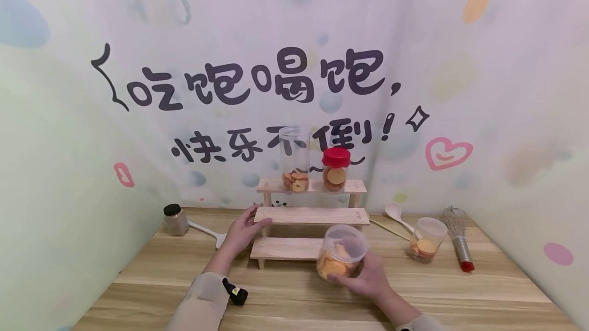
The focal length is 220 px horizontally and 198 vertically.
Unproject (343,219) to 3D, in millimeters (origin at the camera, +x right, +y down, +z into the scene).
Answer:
(127, 156, 580)

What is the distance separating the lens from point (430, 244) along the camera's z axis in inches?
22.55

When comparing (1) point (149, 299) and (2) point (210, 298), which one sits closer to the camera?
(2) point (210, 298)

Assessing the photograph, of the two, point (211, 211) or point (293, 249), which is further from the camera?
point (211, 211)

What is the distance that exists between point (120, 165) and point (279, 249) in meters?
0.459

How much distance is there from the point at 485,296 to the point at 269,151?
2.098 feet

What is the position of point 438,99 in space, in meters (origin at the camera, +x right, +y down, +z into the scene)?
(0.376, -0.188, 0.579)

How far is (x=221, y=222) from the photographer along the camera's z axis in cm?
70.4

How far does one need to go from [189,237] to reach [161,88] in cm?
46.0

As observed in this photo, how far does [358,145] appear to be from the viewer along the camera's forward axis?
624mm

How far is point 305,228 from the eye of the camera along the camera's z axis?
0.664 metres

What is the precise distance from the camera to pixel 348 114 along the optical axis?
1.872 ft

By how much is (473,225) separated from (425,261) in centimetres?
27.7

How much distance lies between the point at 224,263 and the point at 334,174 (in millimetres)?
339

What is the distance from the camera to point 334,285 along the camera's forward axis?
1.640 feet

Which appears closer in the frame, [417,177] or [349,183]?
[349,183]

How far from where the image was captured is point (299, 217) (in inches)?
23.03

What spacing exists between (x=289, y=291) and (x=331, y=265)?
0.123 meters

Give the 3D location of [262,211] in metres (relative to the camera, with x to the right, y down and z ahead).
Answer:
(-0.086, 0.139, 0.615)

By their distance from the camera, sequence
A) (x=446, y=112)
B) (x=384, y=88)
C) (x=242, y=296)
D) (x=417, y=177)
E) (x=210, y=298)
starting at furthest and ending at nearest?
1. (x=417, y=177)
2. (x=446, y=112)
3. (x=384, y=88)
4. (x=242, y=296)
5. (x=210, y=298)

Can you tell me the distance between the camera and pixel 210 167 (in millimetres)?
694

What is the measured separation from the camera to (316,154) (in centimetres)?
63.2

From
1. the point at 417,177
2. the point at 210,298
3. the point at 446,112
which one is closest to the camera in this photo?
the point at 210,298
